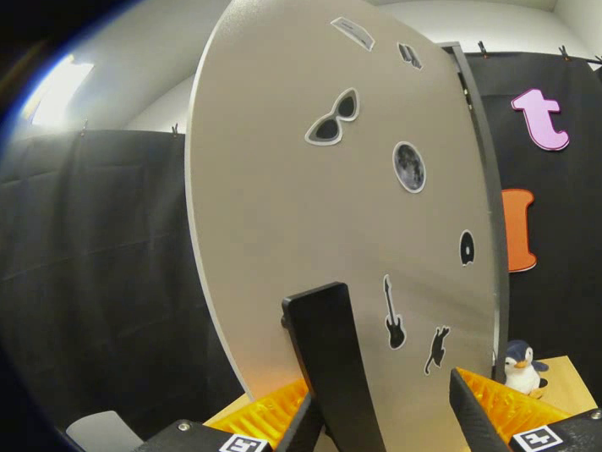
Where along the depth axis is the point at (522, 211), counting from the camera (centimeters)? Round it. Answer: 62 centimeters
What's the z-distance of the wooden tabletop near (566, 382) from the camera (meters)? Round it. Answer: 0.35 meters
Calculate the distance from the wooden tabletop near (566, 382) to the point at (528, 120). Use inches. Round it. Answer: 36 inches
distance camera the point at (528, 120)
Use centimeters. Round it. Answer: 60 centimeters
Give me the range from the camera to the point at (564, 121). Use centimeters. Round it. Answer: 52 centimeters
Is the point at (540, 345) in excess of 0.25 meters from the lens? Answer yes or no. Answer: yes
